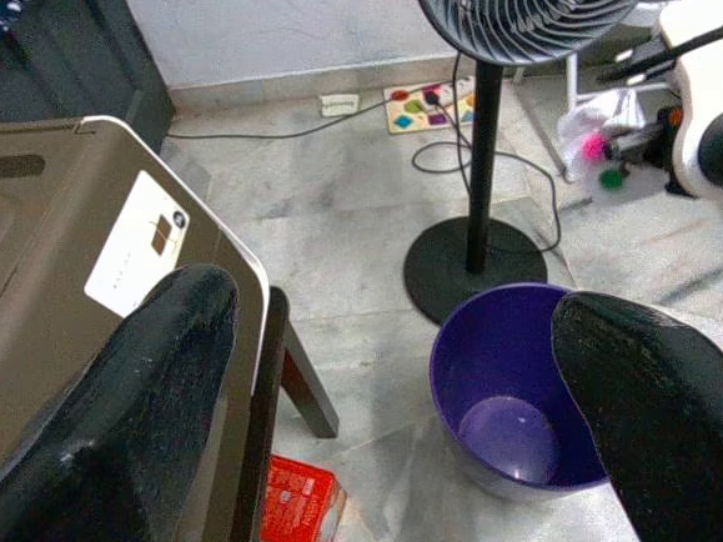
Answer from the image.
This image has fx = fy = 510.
Let me know the depth of the point at (x=311, y=516). Report lengths in centimetres.
Answer: 72
Pick the nearer of the point at (x=199, y=396) and the point at (x=326, y=146).
Answer: point at (x=199, y=396)
Guess how far the point at (x=302, y=200) is from the lens. Report lengths in centimetres.
Answer: 121
Now determine: the point at (x=200, y=172) or the point at (x=230, y=329), which is farther from the camera?
Answer: point at (x=200, y=172)
Estimate, in the real 3D scene, the distance from the point at (x=311, y=516) to the point at (x=302, y=200). Report lengths in centimetres.
Answer: 71
